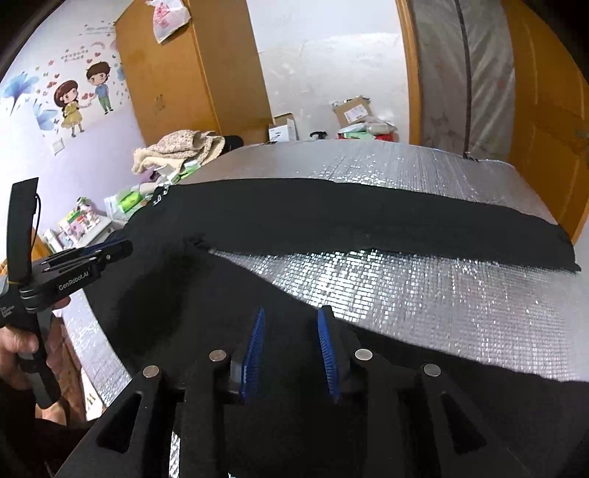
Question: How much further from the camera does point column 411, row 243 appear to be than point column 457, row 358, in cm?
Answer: 10.5 centimetres

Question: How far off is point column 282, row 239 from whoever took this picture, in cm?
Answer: 27.7 centimetres

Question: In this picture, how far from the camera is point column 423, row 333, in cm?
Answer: 16.2 centimetres

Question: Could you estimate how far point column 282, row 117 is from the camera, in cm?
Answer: 139.0 centimetres

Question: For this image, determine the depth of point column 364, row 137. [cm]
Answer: 103.5 centimetres

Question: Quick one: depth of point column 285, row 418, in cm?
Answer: 12.9 centimetres

